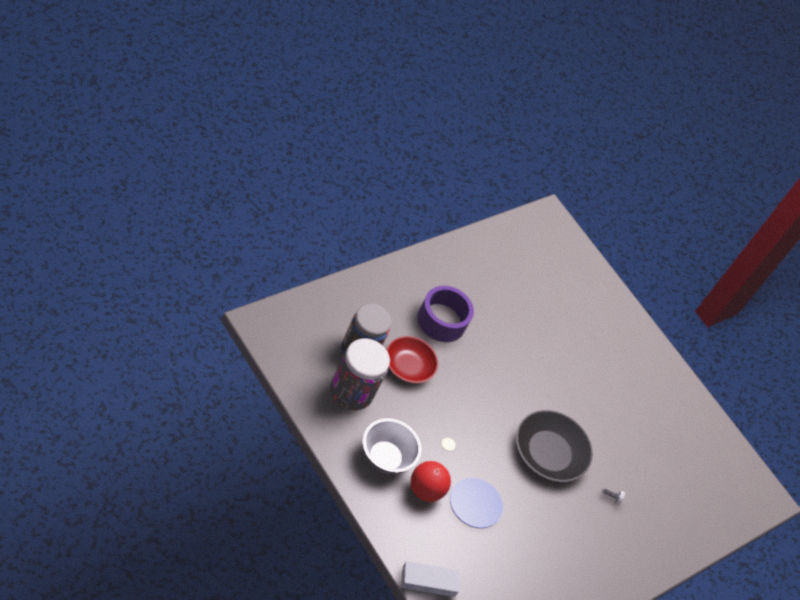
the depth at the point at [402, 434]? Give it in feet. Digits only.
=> 7.8
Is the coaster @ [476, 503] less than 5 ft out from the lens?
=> no
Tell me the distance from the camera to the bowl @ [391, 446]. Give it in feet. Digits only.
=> 7.8
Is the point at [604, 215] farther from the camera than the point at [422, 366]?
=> yes
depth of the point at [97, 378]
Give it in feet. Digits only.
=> 10.6
